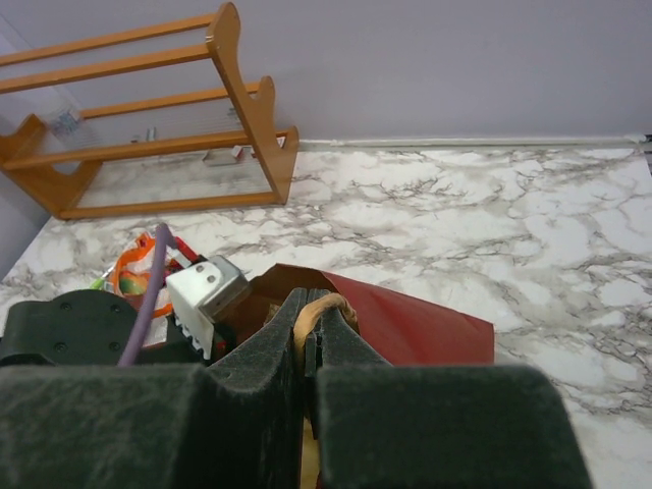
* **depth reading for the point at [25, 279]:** 75 cm
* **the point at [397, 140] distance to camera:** 75 cm
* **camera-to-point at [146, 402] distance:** 3 cm
